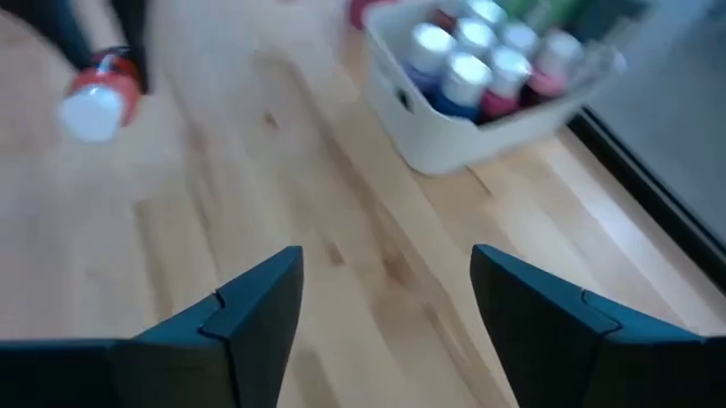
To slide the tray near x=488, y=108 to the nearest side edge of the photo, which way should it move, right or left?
Right.
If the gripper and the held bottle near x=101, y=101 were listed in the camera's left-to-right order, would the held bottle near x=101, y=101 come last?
No.
